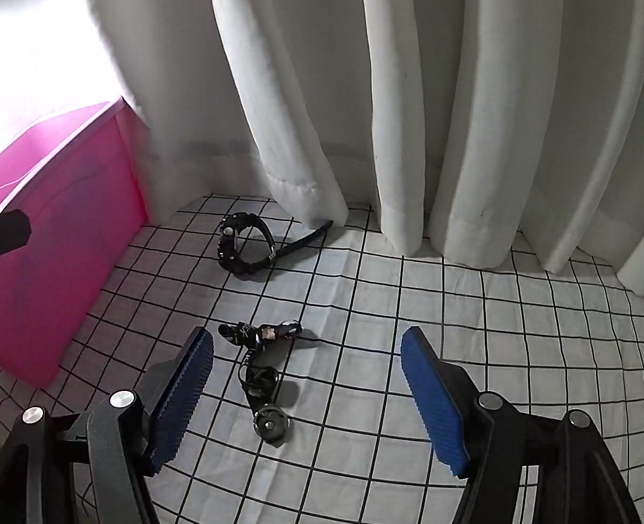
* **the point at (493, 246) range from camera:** 13 inches
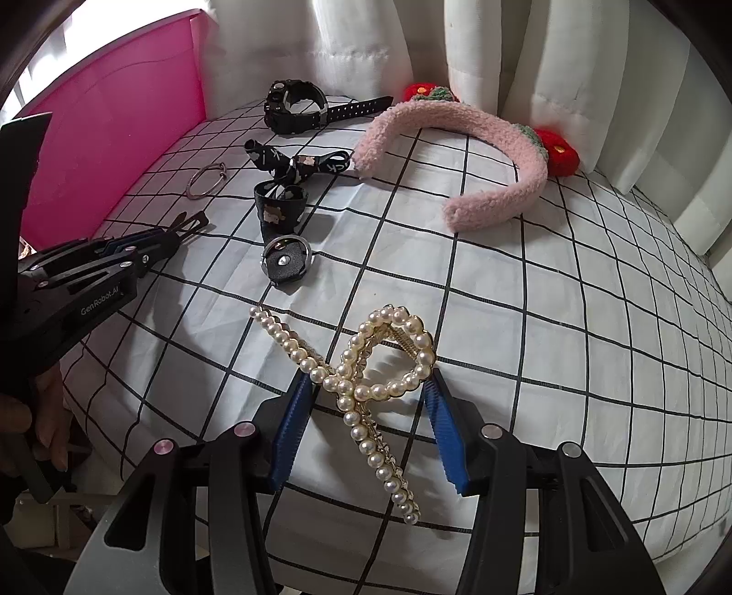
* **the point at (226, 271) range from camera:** 6 inches
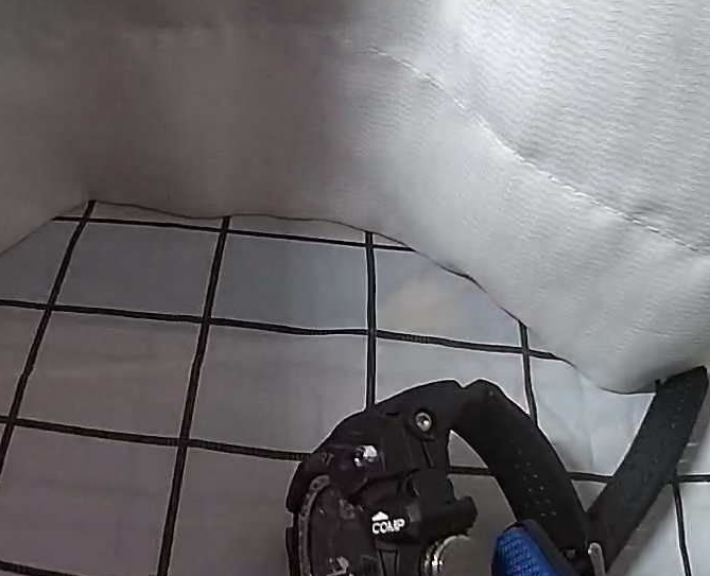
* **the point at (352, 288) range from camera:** 9 inches
